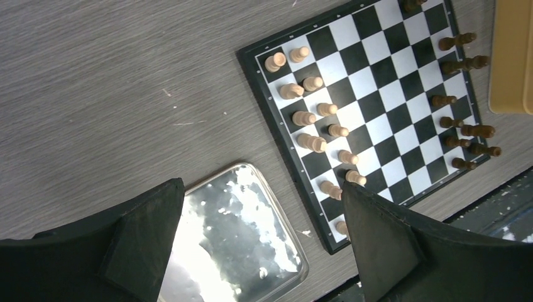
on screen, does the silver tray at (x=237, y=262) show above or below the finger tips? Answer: below
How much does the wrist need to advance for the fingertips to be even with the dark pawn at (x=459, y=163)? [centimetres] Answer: 14.5 cm
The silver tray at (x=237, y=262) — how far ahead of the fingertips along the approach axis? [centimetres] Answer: 3.1 cm
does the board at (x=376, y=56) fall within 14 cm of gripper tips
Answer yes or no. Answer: no
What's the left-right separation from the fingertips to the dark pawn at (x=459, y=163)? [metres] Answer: right by 0.273 m
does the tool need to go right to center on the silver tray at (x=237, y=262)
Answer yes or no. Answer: no
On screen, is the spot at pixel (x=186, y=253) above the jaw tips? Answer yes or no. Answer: no
